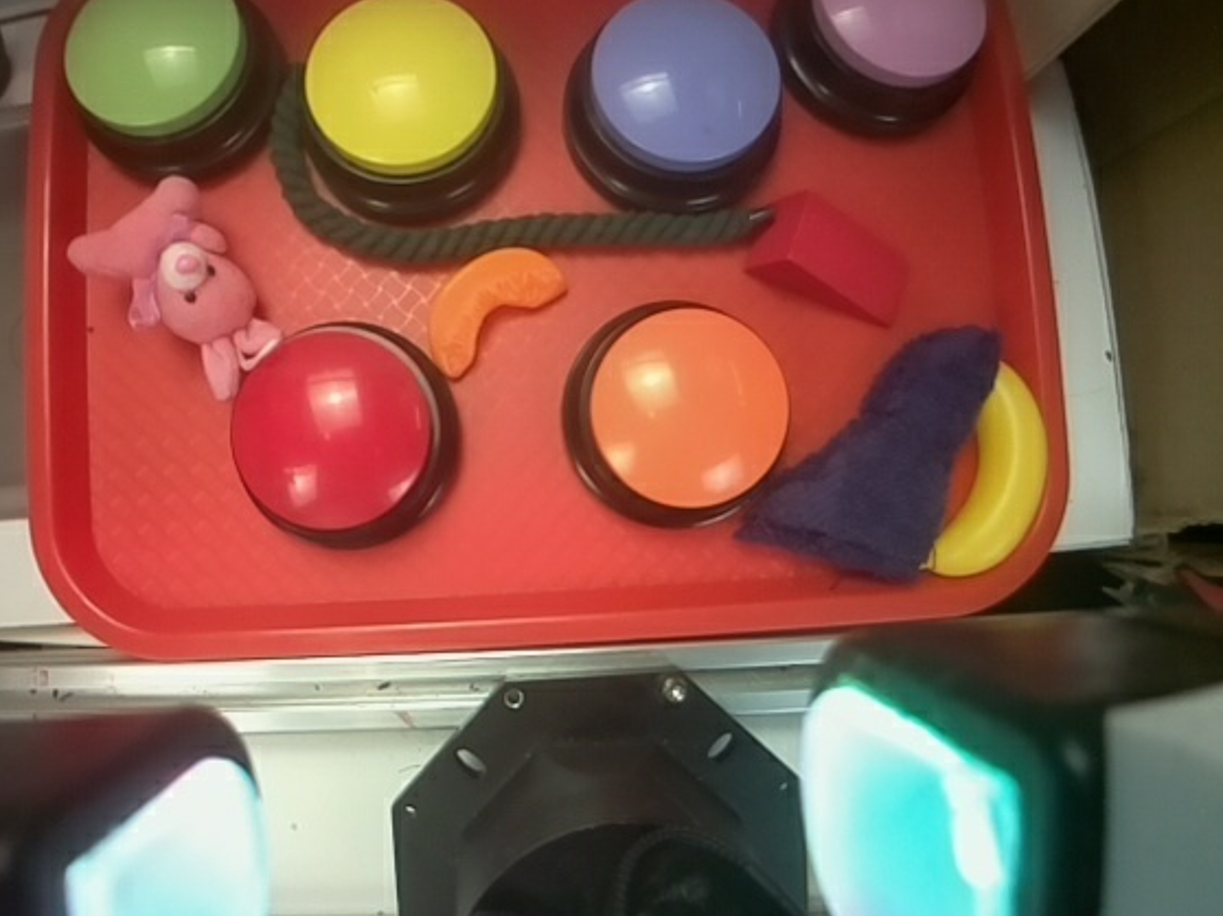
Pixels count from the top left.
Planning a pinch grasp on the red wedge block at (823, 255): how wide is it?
Around 3.5 cm across.
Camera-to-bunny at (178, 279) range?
Looks like 25.3 cm.
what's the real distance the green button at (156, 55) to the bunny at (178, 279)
I'd say 8.6 cm.
